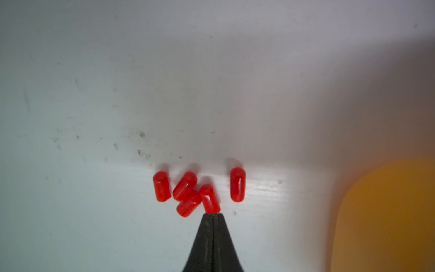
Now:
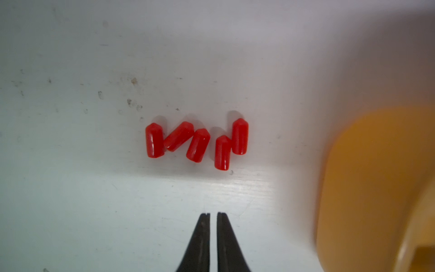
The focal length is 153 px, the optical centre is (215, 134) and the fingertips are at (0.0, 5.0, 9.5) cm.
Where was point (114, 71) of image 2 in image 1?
[125, 127]
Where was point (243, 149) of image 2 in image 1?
[241, 195]
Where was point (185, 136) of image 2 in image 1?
[188, 184]
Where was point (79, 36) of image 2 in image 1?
[95, 100]
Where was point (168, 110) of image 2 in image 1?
[172, 158]
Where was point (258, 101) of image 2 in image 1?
[256, 149]
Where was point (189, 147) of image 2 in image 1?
[192, 195]
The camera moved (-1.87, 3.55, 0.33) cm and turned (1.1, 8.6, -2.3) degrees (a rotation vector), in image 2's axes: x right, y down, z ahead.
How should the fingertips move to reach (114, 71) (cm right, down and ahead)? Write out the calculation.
Same point in image 1: (125, 127)
Lens distortion: small
Without the rotation = (125, 127) rotated by (-1.1, -8.6, 2.3) degrees = (91, 125)
Disparity in y = 125 - 71 = 54 px
Pixels from centre = 125 - 134 = -9 px
Depth = (focal length * move down - pixels from centre * move ahead) / disparity = (153 * 3.55 - (-9) * 0.33) / 54 = (543.15 - (-2.97)) / 54 = 546.12 / 54 = 10.1 cm
Right of the camera: about -6.7 cm
Down from the camera: about -3.9 cm
Offset = (right, down, depth) - fingertips = (-6.7, -3.9, 10.1) - (0.0, 5.0, 9.5) = (-6.7, -8.9, 0.6) cm
Is that point where the fingertips would close? no
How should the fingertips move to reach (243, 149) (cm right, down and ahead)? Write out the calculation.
Same point in image 1: (241, 195)
Lens distortion: small
Without the rotation = (241, 195) rotated by (-1.1, -8.6, 2.3) degrees = (215, 198)
Disparity in y = 198 - 149 = 49 px
Pixels from centre = 198 - 134 = 64 px
Depth = (focal length * move down - pixels from centre * move ahead) / disparity = (153 * 3.55 - 64 * 0.33) / 49 = (543.15 - 21.12) / 49 = 522.03 / 49 = 10.7 cm
Right of the camera = (x - centre x) * depth / focal length = (243 - 215) * 10.7 / 153 = 2.0 cm
Down from the camera = (y - centre y) * depth / focal length = (149 - 134) * 10.7 / 153 = 1.0 cm
Offset = (right, down, depth) - fingertips = (2.0, 1.0, 10.7) - (0.0, 5.0, 9.5) = (2.0, -4.0, 1.2) cm
Is that point where the fingertips would close? no
